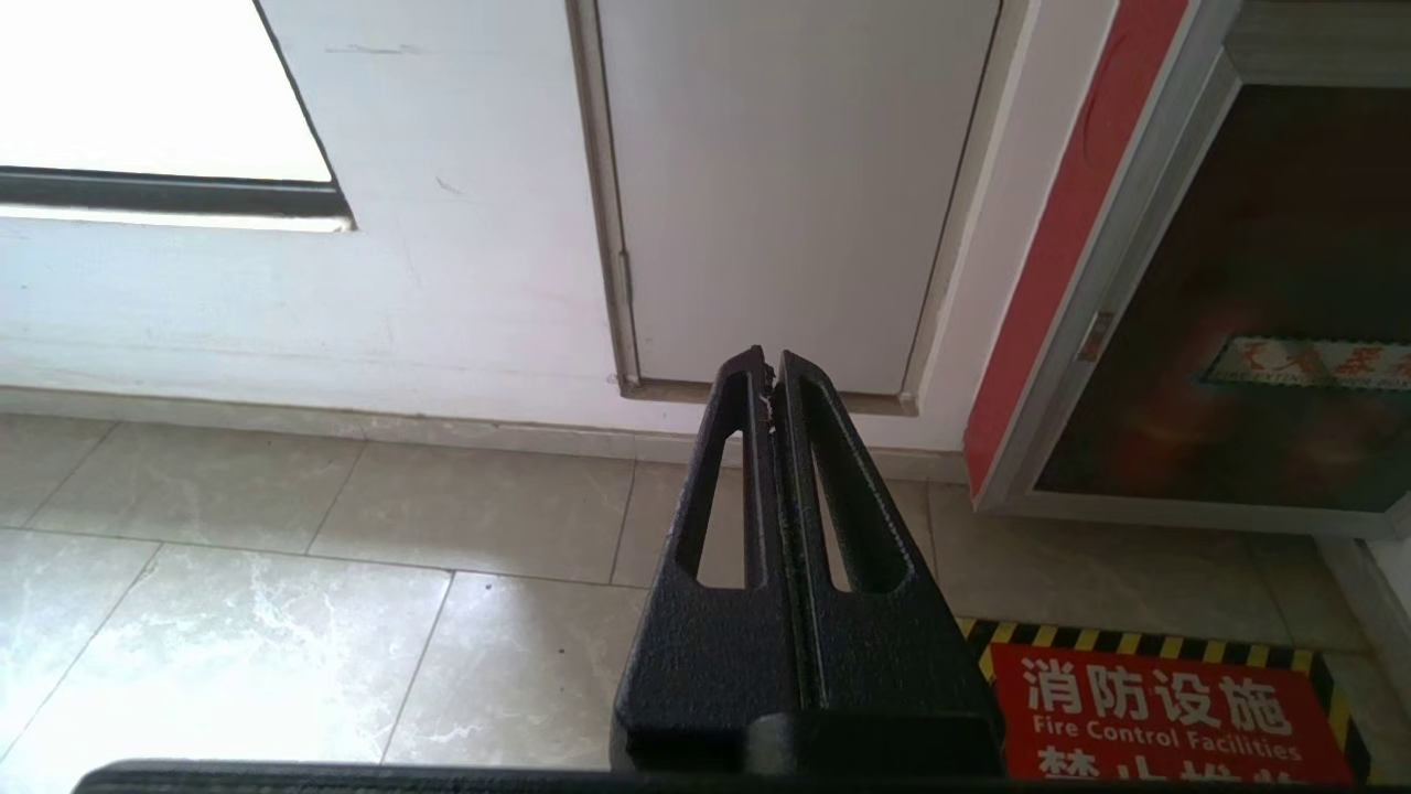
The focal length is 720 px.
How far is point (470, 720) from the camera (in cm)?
114.5
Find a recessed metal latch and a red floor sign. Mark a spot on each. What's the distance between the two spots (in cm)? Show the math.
Recessed metal latch: at (1099, 326), depth: about 92.6 cm
Red floor sign: at (1139, 718), depth: about 113.1 cm
Gap in the image plane: about 62.8 cm
Depth gap = 113.1 - 92.6 = 20.5 cm
Distance = sqrt(gap in the image plane^2 + depth gap^2) = sqrt(62.8^2 + 20.5^2) = 66.1 cm
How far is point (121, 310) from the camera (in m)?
1.365
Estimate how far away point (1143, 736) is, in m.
1.113
